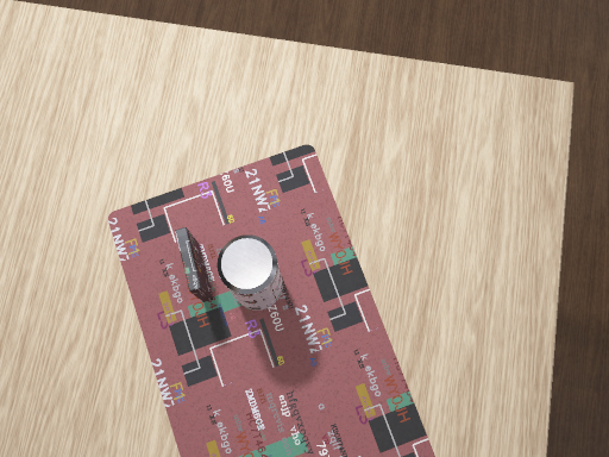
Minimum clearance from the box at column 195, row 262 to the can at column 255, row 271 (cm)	2.3 centimetres
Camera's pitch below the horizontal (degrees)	77 degrees
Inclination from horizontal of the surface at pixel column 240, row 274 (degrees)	0 degrees
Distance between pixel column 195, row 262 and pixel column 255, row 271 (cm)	8.5 centimetres
